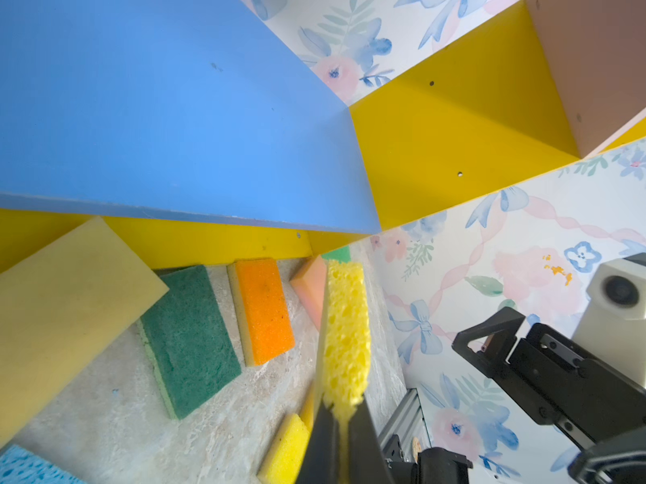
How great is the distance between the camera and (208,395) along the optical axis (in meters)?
0.257

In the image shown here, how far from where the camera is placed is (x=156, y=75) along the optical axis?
15.8 centimetres

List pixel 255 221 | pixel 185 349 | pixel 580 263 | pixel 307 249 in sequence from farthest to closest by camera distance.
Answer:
pixel 580 263 → pixel 307 249 → pixel 185 349 → pixel 255 221

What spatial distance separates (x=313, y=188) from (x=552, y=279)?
645 millimetres

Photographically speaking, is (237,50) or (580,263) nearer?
(237,50)

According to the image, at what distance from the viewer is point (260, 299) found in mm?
345

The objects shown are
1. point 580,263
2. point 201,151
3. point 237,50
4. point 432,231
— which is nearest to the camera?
point 201,151

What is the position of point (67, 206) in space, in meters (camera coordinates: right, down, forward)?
(-0.099, -0.013, 0.113)

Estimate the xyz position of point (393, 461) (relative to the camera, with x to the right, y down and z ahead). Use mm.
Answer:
(127, 368, 468)

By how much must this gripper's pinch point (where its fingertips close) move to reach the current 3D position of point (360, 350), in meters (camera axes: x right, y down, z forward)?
(0.007, -0.020, -0.005)

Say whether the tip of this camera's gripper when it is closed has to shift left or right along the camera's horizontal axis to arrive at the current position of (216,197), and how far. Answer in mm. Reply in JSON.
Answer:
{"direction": "left", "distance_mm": 69}

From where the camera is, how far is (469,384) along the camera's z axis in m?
0.674

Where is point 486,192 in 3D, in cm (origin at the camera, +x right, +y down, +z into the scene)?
(21.6, -6.1, 34.3)

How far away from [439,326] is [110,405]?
71.2 centimetres

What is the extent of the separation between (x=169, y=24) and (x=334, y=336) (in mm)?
202

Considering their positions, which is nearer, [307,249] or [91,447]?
[91,447]

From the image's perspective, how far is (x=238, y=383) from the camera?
0.307 meters

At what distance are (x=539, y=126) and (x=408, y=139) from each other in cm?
15.8

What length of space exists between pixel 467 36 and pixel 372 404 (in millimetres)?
590

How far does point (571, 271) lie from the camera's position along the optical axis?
0.572m

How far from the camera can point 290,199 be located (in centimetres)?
23.2

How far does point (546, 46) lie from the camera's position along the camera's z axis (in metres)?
0.301

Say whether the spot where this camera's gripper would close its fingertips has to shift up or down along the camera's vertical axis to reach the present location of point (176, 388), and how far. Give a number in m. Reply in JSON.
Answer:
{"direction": "down", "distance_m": 0.064}

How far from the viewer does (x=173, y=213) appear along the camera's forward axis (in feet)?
0.479

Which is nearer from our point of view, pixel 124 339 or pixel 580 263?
pixel 124 339

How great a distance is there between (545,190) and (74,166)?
0.809m

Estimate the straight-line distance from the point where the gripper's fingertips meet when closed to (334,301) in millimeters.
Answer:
33
